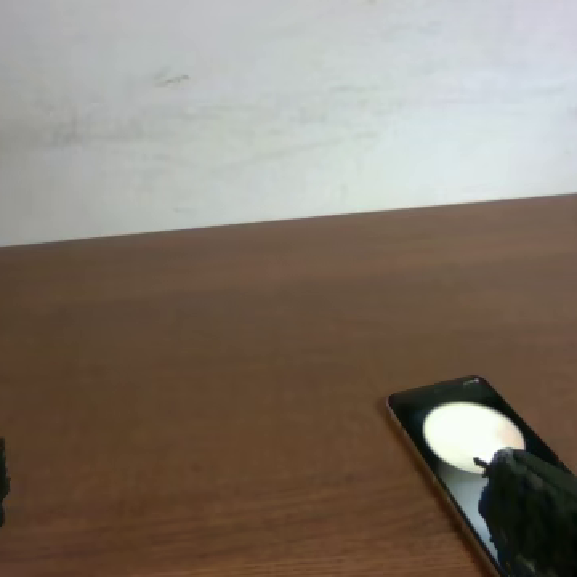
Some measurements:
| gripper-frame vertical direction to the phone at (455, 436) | down |
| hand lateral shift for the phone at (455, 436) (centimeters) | right: 12.1 |
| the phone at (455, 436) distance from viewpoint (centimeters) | 31.3 |
